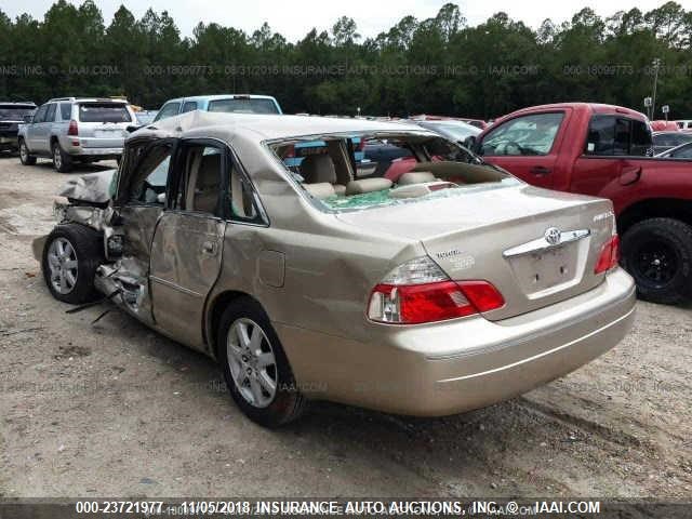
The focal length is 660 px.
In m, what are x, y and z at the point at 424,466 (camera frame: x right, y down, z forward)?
(0.37, 0.98, 3.13)

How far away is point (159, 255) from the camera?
4078 millimetres

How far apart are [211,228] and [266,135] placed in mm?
586

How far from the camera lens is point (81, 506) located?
2.84 meters

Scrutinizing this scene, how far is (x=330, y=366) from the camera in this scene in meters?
2.91

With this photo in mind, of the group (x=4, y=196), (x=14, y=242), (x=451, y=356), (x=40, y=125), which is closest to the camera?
(x=451, y=356)

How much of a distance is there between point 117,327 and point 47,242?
112cm

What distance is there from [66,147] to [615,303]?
14896 millimetres

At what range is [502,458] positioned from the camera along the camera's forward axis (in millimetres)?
3209

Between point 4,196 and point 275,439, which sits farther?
point 4,196

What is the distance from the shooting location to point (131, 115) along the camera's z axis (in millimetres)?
16188

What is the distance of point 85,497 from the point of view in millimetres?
2893

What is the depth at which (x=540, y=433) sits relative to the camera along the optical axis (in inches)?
136

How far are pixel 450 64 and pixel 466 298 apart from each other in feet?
256

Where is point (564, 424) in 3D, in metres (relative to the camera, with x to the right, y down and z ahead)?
(1.17, 0.88, 3.54)

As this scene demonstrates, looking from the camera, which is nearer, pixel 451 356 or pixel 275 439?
pixel 451 356

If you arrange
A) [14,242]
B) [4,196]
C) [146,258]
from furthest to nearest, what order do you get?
[4,196] → [14,242] → [146,258]

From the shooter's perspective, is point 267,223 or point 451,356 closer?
point 451,356

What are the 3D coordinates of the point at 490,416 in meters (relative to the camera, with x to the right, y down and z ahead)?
(0.79, 0.86, 3.63)

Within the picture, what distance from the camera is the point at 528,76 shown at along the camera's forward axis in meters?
67.1

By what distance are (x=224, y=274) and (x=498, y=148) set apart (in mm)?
4449

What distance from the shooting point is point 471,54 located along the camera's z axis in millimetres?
76625

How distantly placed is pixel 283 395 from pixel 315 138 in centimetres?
144
